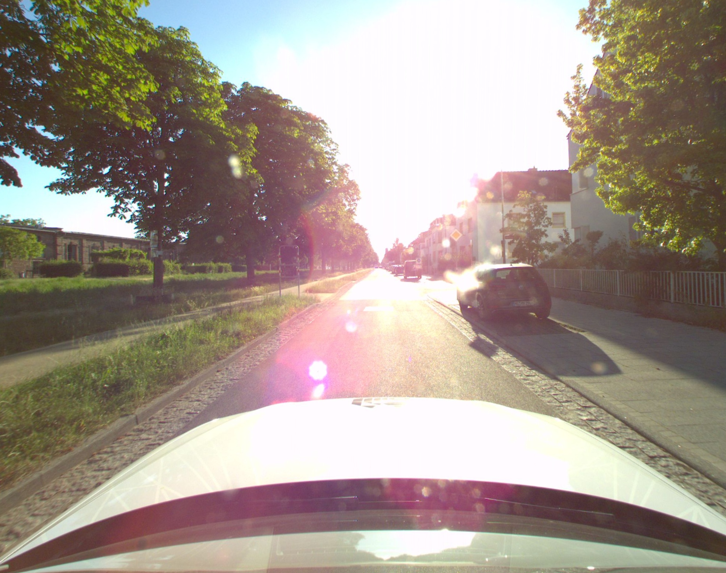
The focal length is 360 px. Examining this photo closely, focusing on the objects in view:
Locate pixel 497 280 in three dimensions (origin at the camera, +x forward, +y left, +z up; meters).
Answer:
(8.88, -3.41, 0.17)

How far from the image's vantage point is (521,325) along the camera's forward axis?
8.34 metres

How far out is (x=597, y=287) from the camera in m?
11.2

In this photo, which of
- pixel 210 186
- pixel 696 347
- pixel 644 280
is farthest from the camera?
pixel 210 186

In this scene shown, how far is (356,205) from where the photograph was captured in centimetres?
3052

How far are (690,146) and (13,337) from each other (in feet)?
42.7

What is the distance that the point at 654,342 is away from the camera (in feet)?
20.0

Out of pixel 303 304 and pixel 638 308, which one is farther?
pixel 303 304

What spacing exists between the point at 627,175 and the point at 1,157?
13.6 metres

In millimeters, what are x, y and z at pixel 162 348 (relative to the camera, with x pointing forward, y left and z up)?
(5939, 3197, -964)

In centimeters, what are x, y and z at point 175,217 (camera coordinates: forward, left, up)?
(1343, 694, 259)

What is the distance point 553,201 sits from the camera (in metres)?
34.3

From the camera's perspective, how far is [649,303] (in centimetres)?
888

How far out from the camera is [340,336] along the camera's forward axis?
292 inches

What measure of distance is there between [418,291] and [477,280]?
36.7 feet

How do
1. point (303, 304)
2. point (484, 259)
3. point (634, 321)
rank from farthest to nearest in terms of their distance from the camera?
point (484, 259)
point (303, 304)
point (634, 321)

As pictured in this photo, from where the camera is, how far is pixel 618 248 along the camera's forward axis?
1121 cm

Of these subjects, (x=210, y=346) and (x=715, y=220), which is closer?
(x=210, y=346)

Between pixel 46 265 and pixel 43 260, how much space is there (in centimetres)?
605

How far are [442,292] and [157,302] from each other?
13.7m

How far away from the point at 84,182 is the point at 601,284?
57.8 ft

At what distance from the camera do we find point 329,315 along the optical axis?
10.7 m

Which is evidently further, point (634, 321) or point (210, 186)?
point (210, 186)
